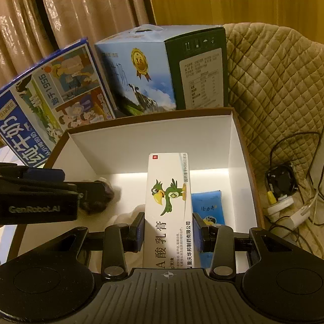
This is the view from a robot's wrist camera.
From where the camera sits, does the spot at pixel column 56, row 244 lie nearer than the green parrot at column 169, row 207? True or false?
true
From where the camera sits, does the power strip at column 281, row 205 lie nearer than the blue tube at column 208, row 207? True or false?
false
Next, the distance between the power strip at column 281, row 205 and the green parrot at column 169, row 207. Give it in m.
0.516
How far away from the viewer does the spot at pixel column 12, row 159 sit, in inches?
19.2
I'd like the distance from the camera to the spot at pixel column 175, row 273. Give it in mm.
55
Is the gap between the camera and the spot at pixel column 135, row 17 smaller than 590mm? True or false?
false
